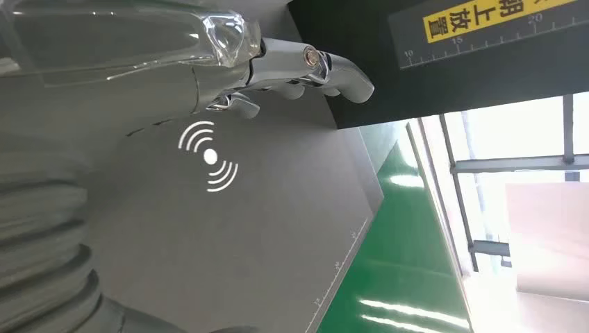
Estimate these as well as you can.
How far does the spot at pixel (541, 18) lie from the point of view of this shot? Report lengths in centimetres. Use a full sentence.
From where the picture was taken, the spot at pixel (541, 18) is about 20.4 centimetres away.
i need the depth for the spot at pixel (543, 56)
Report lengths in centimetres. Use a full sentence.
The distance between the lens and the spot at pixel (543, 56) is 21.5 centimetres.
